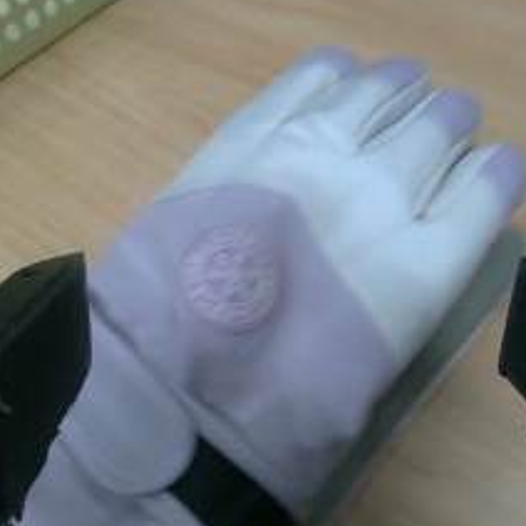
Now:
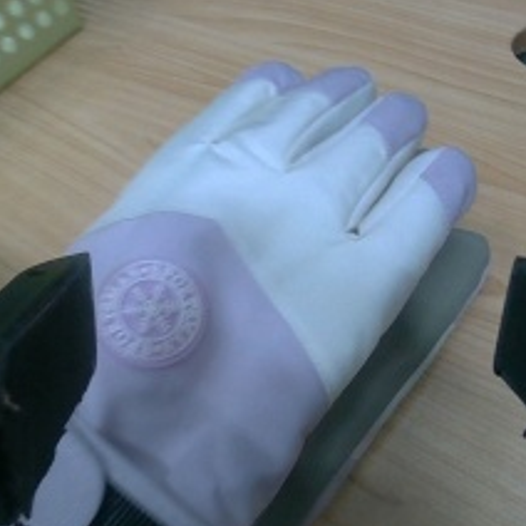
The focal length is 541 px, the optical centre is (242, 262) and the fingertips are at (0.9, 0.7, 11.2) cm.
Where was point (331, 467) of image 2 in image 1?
[378, 438]
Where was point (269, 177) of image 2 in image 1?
[340, 159]
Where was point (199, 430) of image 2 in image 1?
[276, 392]
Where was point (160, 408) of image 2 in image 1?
[236, 369]
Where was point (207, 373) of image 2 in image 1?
[278, 340]
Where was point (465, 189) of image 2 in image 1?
[521, 186]
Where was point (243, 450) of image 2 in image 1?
[316, 413]
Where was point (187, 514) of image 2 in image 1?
[271, 468]
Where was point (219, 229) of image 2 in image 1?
[293, 205]
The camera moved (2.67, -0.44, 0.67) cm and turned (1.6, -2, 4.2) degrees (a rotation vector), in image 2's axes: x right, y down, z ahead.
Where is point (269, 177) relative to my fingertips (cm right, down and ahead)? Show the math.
In image 1: (340, 159)
Lens distortion: small
Corrected for the turn = (340, 159) rotated by (-1.6, 2, -4.2) degrees = (352, 166)
Shift in x = 352 - 269 = 83 px
Pixels from centre = 352 - 242 = 110 px
Depth = (focal length * move right - pixels from centre * move ahead) / shift = (541 * 2.67 - 110 * 0.67) / 83 = (1444.47 - 73.7) / 83 = 1370.77 / 83 = 16.5 cm
Right of the camera = (x - centre x) * depth / focal length = (269 - 242) * 16.5 / 541 = 0.8 cm
Down from the camera = (y - centre y) * depth / focal length = (177 - 262) * 16.5 / 541 = -2.6 cm
Offset = (right, down, depth) - fingertips = (0.8, -2.6, 16.5) - (0.9, 0.7, 11.2) = (-0.1, -3.3, 5.3) cm
Between the fingers? no
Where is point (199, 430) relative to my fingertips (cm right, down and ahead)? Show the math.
In image 1: (276, 392)
Lens distortion: small
Corrected for the turn = (276, 392) rotated by (-1.6, 2, -4.2) degrees = (305, 405)
Shift in x = 305 - 199 = 106 px
Pixels from centre = 305 - 242 = 63 px
Depth = (focal length * move right - pixels from centre * move ahead) / shift = (541 * 2.67 - 63 * 0.67) / 106 = (1444.47 - 42.21) / 106 = 1402.26 / 106 = 13.2 cm
Right of the camera = (x - centre x) * depth / focal length = (199 - 242) * 13.2 / 541 = -1.0 cm
Down from the camera = (y - centre y) * depth / focal length = (430 - 262) * 13.2 / 541 = 4.1 cm
Offset = (right, down, depth) - fingertips = (-1.0, 4.1, 13.2) - (0.9, 0.7, 11.2) = (-1.9, 3.4, 2.0) cm
Between the fingers? no
